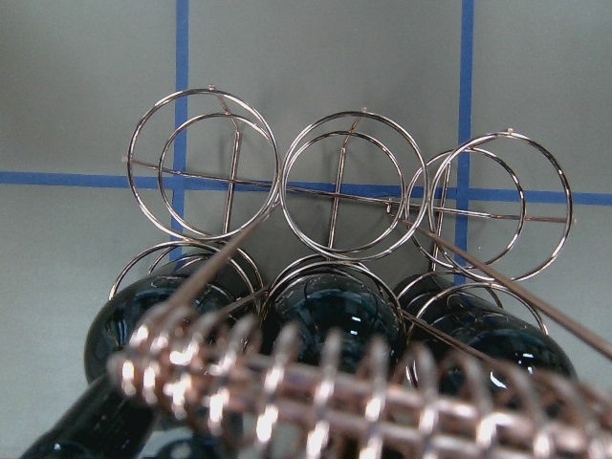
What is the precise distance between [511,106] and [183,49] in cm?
27.6

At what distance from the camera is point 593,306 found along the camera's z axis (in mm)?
374

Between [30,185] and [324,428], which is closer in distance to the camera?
[324,428]

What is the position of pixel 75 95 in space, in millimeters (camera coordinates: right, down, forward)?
(-194, -108, 362)

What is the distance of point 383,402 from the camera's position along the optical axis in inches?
4.86

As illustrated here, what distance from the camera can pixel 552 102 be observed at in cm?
36.9

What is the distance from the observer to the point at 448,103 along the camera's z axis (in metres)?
0.367

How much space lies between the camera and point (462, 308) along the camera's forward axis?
24.6 centimetres

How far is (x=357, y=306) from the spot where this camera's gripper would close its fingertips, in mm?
52

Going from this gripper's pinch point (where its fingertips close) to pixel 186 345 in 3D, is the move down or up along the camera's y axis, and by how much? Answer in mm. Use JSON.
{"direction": "up", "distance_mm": 20}

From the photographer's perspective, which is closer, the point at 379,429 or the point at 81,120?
the point at 379,429

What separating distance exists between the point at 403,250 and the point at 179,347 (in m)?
0.255

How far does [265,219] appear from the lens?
364 millimetres

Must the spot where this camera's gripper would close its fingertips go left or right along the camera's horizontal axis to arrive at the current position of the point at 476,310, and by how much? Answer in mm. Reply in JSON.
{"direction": "right", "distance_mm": 79}

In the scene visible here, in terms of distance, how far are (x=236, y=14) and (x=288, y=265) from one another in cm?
21.1

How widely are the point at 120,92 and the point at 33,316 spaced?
19.9 cm

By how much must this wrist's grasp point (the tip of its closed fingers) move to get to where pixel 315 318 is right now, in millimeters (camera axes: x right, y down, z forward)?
(-9, -17, 45)

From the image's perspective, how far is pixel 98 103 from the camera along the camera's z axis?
36.3 cm

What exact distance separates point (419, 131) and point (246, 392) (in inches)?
11.31

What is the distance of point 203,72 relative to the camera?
1.192ft

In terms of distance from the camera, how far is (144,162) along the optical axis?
36.4 cm

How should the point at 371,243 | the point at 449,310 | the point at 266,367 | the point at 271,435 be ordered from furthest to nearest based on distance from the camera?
the point at 371,243
the point at 449,310
the point at 266,367
the point at 271,435

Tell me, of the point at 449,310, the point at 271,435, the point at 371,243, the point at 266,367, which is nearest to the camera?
the point at 271,435

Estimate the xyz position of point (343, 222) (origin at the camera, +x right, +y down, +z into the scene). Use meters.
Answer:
(0.027, -0.004, 0.369)

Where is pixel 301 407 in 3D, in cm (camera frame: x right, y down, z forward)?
(-0.3, 5.1, 12.5)

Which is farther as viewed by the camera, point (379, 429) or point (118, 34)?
point (118, 34)
